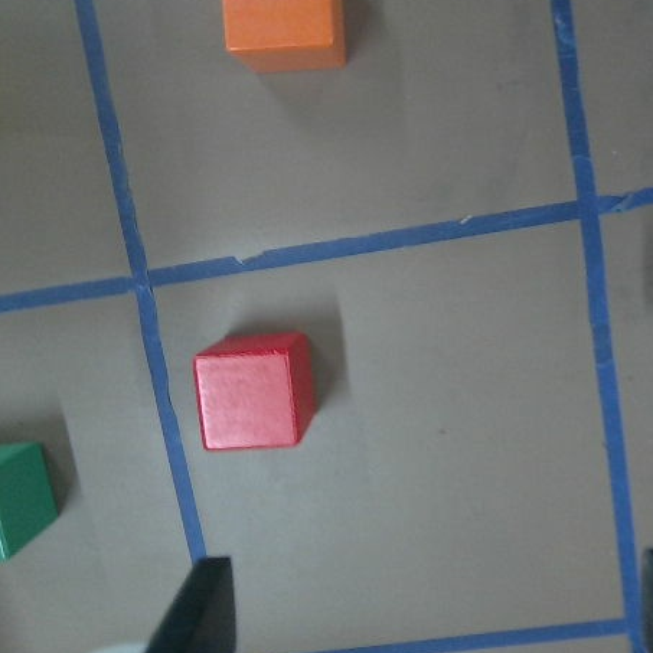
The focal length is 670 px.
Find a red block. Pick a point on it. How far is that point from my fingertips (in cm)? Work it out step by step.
Where the fingertips would meet: pixel (432, 565), depth ≈ 16.0 cm
Red block: pixel (254, 381), depth ≈ 32.7 cm
Ahead = object depth - fingertip depth = 32.7 - 16.0 = 16.7 cm
Right of the fingertips ≈ -7.5 cm
Down from the fingertips ≈ -3.0 cm
Distance = sqrt(ahead^2 + right^2 + down^2) = sqrt(16.7^2 + (-7.5)^2 + (-3.0)^2) = 18.6 cm
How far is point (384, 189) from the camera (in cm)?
35.6
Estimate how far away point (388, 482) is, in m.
0.382
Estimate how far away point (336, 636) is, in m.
0.398
